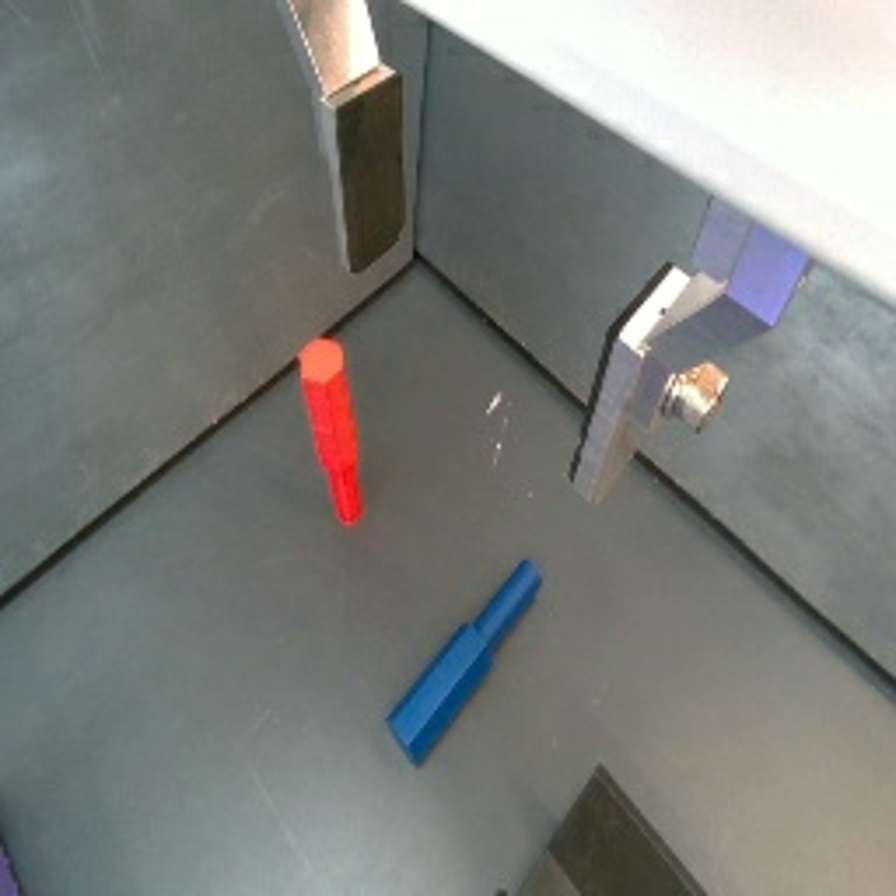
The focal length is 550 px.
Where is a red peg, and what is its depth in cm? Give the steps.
Position in the image: (334, 435)
Edge pixels: (317, 337), (348, 524)
Span in pixels = √((348 - 317)² + (524 - 337)²) = 190 px
Actual span ≈ 10.0 cm
Distance from the camera = focal length × actual span / span in pixels = 550 × 10.0 / 190 = 28.9 cm
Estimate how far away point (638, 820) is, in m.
0.226
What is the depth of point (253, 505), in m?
0.340
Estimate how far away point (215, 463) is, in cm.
35.4
